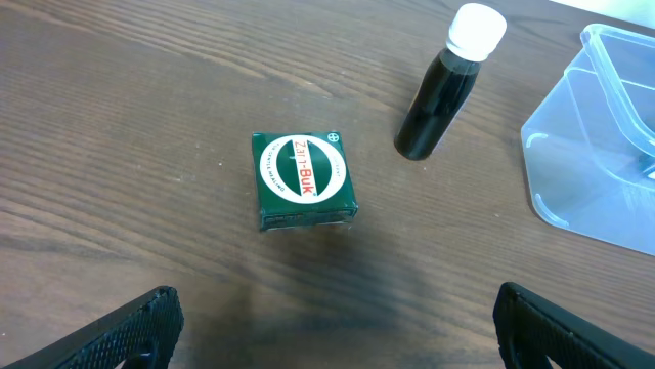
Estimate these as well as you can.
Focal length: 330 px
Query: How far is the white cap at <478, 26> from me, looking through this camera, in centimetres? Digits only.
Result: 19.3
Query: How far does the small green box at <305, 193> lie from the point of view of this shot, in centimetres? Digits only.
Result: 20.6
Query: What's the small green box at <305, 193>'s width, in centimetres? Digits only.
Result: 5.9
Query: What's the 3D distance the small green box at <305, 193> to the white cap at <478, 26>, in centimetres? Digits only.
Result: 14.2
